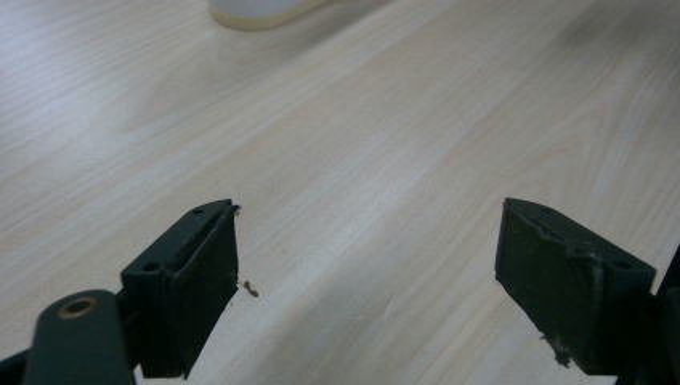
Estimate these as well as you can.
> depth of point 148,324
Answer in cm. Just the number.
6
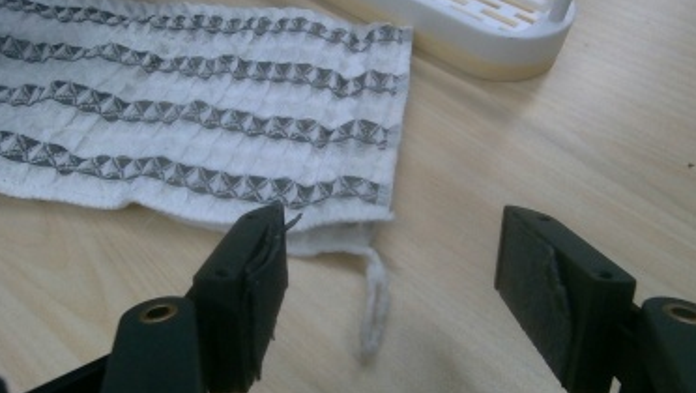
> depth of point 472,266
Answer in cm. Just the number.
15
